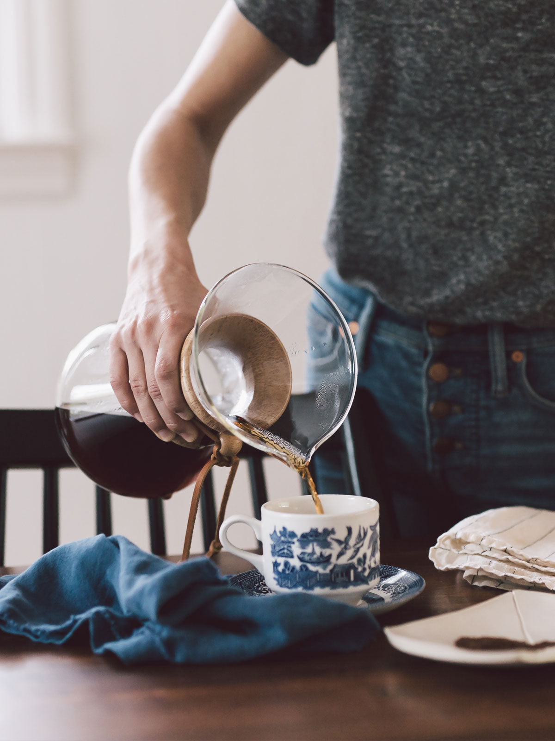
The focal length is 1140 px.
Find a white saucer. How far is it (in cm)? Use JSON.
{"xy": [373, 599], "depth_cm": 73.9}
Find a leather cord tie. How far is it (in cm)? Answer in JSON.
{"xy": [196, 499], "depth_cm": 78.5}
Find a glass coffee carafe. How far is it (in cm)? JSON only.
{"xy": [225, 383], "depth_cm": 81.9}
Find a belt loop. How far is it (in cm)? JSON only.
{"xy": [497, 359], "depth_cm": 103.4}
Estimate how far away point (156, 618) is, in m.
0.657
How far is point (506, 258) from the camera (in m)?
1.018
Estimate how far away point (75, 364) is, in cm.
84.3
